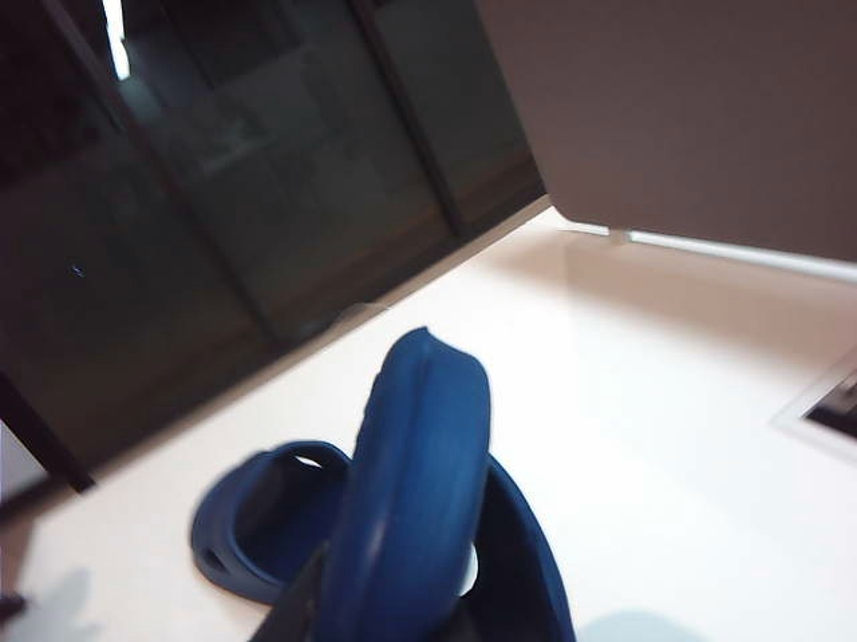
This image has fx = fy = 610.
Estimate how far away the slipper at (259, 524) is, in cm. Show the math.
Real size ~ 13.3 cm
Opposite edges: (213, 580), (327, 444)
Size in the image = sqrt((327 - 213)**2 + (580 - 444)**2) = 177 px
Distance from the camera = focal length * real size / size in the image = 610 * 13.3 / 177 = 45.8 cm
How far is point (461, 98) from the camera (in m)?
3.022
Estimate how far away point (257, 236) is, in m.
2.788
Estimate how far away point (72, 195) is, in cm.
245.1
